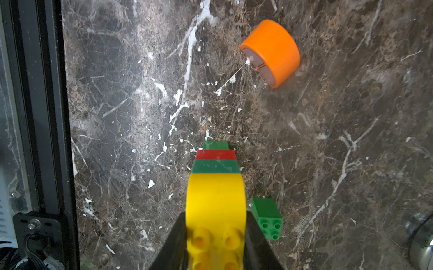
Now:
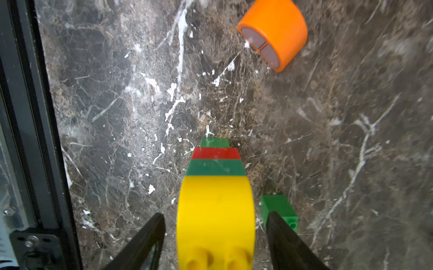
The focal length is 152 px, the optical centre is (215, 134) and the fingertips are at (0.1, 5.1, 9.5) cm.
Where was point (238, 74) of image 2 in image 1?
[239, 87]
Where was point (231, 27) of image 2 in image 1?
[235, 45]
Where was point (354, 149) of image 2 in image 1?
[337, 162]
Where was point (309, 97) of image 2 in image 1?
[299, 113]
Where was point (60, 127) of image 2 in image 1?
[72, 120]
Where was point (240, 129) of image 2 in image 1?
[237, 136]
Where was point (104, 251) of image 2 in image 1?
[101, 239]
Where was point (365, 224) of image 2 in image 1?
[344, 231]
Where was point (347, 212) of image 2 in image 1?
[329, 219]
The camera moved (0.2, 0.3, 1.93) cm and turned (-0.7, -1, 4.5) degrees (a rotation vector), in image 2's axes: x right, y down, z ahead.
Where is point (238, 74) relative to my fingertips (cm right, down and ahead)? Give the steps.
In image 1: (239, 87)
Lens distortion: small
Without the rotation = (239, 87) rotated by (0.7, 1, -4.5) degrees = (238, 83)
Disparity in y = 83 − 74 = 9 px, too small to triangulate
Depth by eye ≈ 17.2 cm
Right of the camera ≈ 2.6 cm
Down from the camera ≈ -6.3 cm
From the fingertips = (right, down, depth) − fingertips = (2.6, -6.3, 17.2) − (0.1, 5.1, 9.5) = (2.5, -11.4, 7.7) cm
Between the fingers? no
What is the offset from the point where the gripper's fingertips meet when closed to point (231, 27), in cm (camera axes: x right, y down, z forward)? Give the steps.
In image 1: (235, 45)
Lens distortion: small
Without the rotation = (235, 45) rotated by (0.7, 1, -4.5) degrees = (231, 41)
Disparity in y = 41 − 27 = 14 px
Pixels from centre = 41 − 134 = -93 px
Depth = (focal length × move down − pixels from centre × move ahead) / disparity = (152 × 0.3 − (-93) × 1.93) / 14 = (45.6 − (-179.49)) / 14 = 225.09 / 14 = 16.1 cm
Right of the camera ≈ 1.7 cm
Down from the camera ≈ -10.6 cm
From the fingertips = (right, down, depth) − fingertips = (1.7, -10.6, 16.1) − (0.1, 5.1, 9.5) = (1.6, -15.7, 6.6) cm
Between the fingers? no
